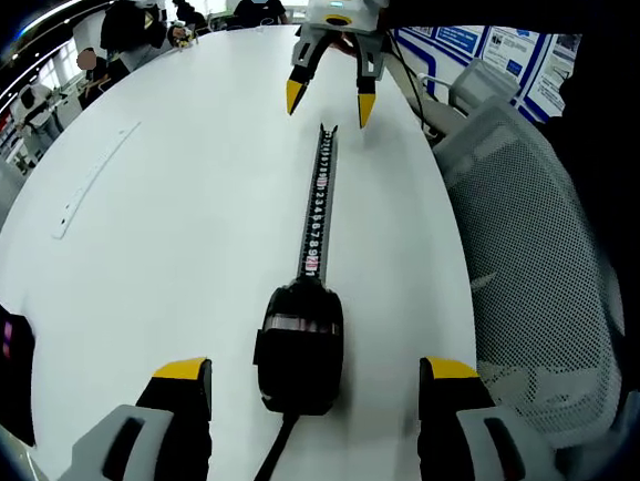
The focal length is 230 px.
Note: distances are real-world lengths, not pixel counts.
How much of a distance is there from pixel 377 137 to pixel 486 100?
0.648 ft

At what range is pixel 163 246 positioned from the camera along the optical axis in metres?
0.216

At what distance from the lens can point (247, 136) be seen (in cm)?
32.1

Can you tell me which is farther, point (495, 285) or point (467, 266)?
point (467, 266)

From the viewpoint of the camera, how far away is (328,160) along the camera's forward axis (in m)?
0.287

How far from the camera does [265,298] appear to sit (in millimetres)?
201

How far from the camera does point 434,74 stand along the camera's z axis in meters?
2.201

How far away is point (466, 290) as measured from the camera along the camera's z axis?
22.0 centimetres

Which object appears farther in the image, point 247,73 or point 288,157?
point 247,73

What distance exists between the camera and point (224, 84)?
442 mm

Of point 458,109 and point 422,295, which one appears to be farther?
point 458,109

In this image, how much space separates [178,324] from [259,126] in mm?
305

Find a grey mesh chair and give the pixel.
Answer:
(539, 261)

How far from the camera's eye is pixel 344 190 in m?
0.275

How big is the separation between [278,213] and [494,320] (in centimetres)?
28.2

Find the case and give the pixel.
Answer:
(299, 345)

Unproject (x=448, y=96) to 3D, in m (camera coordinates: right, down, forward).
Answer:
(0.920, -1.054, 1.266)

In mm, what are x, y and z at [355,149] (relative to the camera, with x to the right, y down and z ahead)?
(52, -134, 321)

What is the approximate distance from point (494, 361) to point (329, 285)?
0.711 ft
